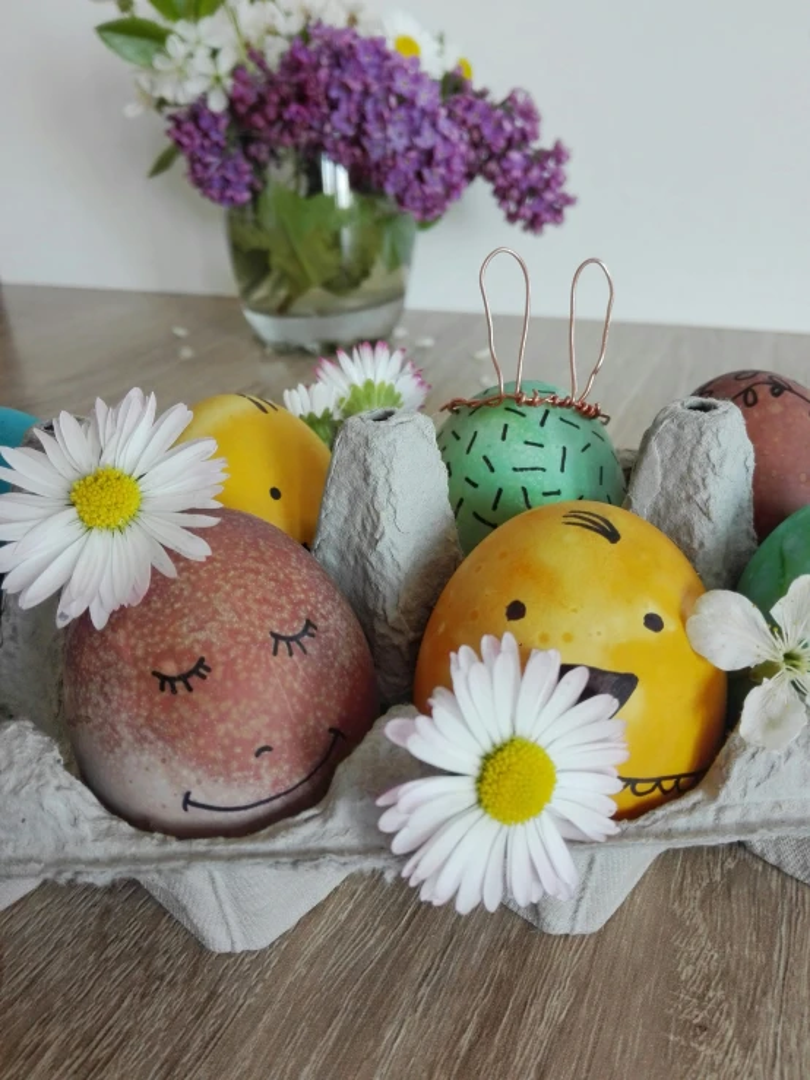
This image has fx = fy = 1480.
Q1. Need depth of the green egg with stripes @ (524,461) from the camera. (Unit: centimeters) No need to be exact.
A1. 34 cm

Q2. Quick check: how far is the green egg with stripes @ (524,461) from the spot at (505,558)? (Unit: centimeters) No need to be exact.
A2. 5 cm

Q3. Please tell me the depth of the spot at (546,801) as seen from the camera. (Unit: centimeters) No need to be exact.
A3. 26 cm

